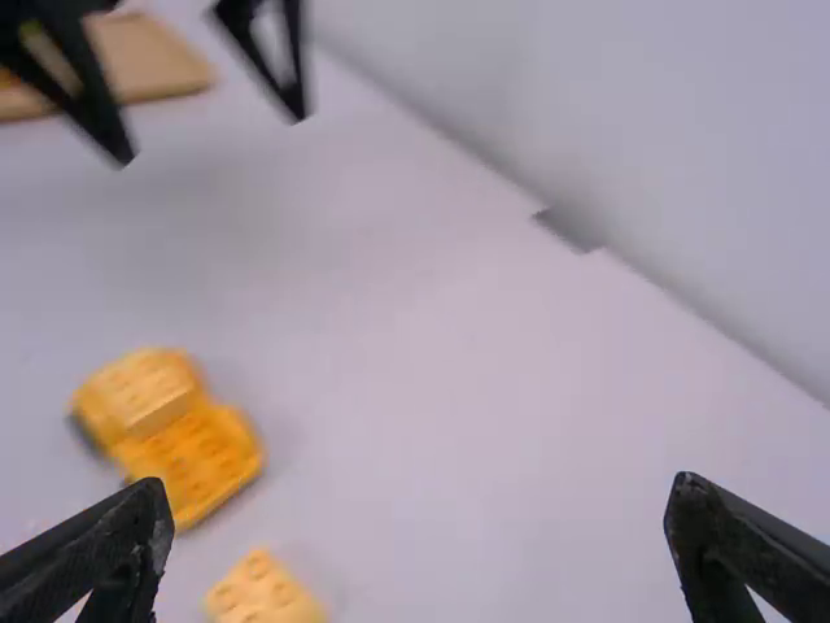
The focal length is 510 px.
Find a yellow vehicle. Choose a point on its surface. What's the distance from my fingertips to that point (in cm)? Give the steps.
Where the fingertips would meet: at (420, 504), depth ~ 9.5 cm
Yellow vehicle: at (145, 408), depth ~ 23.8 cm
Forward = object depth - fingertip depth = 23.8 - 9.5 = 14.3 cm
Right of the fingertips ~ -12.8 cm
Down from the fingertips ~ 0.8 cm
Straight-line distance = sqrt(forward**2 + right**2 + down**2) = sqrt(14.3**2 + (-12.8)**2 + 0.8**2) = 19.2 cm
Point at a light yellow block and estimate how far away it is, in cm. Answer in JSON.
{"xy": [257, 593], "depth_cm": 21.2}
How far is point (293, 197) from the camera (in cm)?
43.5
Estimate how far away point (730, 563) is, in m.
0.08
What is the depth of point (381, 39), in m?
0.62
